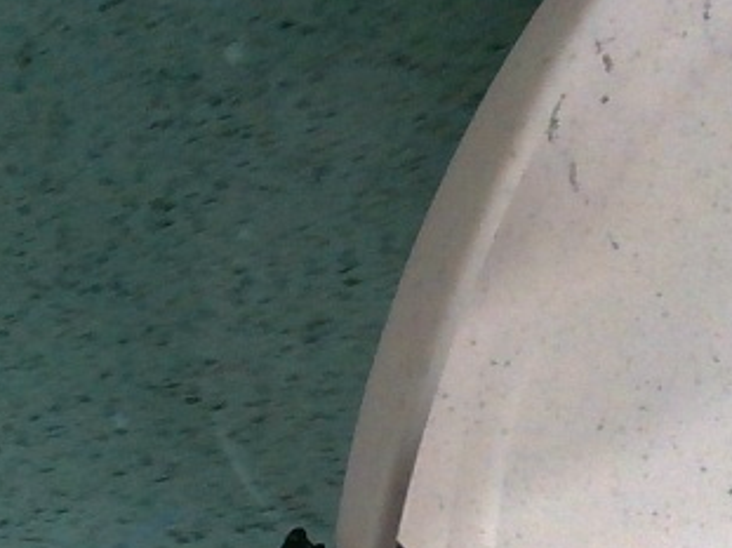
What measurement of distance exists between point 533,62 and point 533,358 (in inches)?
1.79

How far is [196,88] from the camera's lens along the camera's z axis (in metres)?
0.207

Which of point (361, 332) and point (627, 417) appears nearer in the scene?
point (627, 417)

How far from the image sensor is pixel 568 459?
0.124 m

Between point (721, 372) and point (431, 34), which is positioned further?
point (431, 34)

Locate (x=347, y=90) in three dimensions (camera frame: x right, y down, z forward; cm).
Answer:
(-0.5, -4.0, 21.5)

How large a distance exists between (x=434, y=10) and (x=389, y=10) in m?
0.010

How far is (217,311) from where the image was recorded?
21.0 centimetres

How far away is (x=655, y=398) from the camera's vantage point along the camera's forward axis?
0.130m

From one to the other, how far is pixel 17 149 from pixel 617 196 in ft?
0.434

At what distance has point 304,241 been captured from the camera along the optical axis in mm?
214

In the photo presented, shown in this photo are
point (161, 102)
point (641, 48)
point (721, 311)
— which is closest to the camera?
point (641, 48)

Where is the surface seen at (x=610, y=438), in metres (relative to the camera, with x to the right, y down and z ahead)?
(0.032, 0.022, 0.127)

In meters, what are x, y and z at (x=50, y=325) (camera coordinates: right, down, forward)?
(-0.070, 0.011, 0.202)

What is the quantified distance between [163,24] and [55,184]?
0.136 ft

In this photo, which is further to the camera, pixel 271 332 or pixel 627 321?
pixel 271 332

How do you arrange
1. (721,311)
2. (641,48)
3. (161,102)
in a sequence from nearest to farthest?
(641,48), (721,311), (161,102)

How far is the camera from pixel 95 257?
0.203 metres

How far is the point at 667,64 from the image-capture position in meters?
0.116

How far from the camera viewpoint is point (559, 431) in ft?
0.402

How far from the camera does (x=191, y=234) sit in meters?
0.208

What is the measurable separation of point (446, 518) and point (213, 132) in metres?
0.119
